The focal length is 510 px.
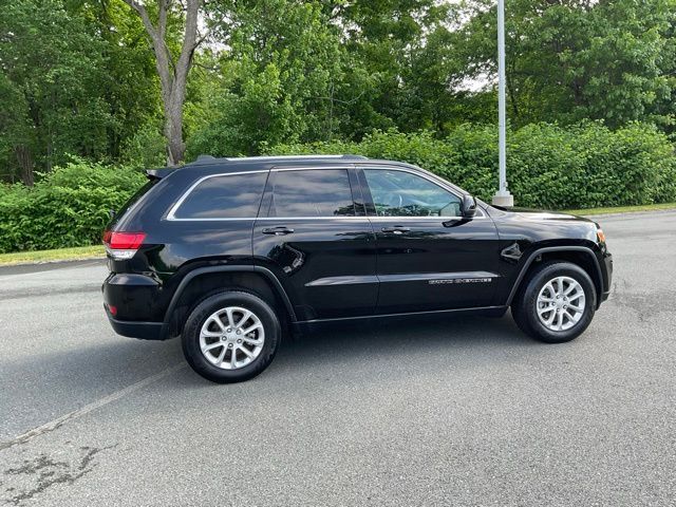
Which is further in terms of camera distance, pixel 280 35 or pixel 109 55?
pixel 109 55

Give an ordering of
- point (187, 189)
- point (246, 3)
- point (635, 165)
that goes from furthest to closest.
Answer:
point (246, 3) → point (635, 165) → point (187, 189)

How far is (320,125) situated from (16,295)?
1743cm

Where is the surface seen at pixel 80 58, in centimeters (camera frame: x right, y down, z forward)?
(-1278, -968, 2559)

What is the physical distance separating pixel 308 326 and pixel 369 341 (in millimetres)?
936

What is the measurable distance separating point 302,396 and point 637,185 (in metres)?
19.6

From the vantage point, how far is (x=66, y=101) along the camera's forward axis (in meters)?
27.3

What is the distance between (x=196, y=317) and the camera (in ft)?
13.3

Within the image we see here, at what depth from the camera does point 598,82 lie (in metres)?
23.3

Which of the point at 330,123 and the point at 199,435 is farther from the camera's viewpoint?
the point at 330,123

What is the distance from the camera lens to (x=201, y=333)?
406 centimetres

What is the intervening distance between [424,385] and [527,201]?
50.3ft

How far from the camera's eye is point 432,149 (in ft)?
56.9

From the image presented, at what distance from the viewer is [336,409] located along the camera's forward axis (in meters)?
3.66

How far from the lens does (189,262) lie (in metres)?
4.07

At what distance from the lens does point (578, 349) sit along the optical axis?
4688 millimetres

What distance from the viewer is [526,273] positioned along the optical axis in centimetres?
484

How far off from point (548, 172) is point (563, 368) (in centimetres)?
1515

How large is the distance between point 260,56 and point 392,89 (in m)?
9.95

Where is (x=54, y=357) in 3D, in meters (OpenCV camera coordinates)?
(-2.77, 1.02, 5.03)

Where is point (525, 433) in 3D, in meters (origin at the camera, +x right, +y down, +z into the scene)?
(1.17, 1.13, 3.22)

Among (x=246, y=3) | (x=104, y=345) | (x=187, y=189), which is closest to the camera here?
(x=187, y=189)

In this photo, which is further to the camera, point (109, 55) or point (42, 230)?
point (109, 55)
